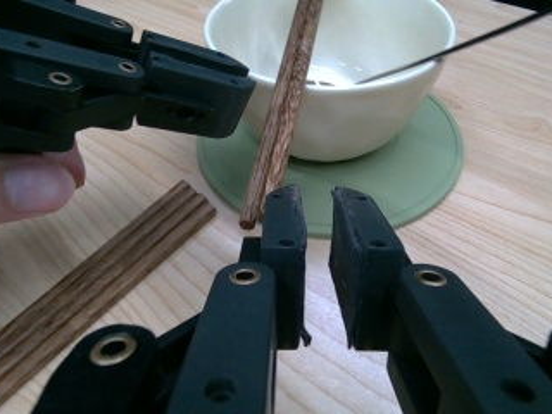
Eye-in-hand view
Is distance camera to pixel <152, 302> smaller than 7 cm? nope
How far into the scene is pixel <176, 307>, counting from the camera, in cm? 16.4 cm
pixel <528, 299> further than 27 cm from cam nope
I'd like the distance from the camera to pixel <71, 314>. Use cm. 15.9 cm
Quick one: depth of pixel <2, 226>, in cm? 19.8 cm
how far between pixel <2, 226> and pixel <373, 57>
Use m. 0.230 m
